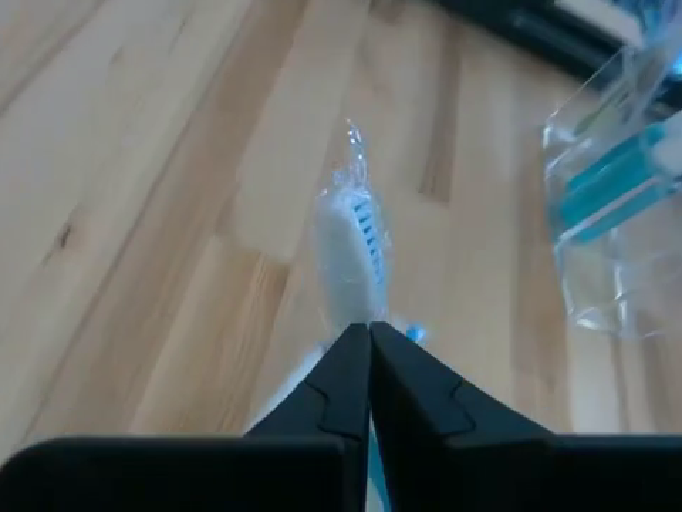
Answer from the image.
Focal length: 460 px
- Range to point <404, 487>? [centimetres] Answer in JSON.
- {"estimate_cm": 7.5}
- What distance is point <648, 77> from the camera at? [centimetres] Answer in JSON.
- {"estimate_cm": 29.5}
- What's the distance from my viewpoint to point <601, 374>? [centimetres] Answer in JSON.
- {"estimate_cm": 28.4}
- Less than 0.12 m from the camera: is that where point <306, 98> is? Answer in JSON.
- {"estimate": false}
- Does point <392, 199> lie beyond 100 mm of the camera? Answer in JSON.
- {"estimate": true}
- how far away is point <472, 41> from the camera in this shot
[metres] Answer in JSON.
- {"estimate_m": 0.405}
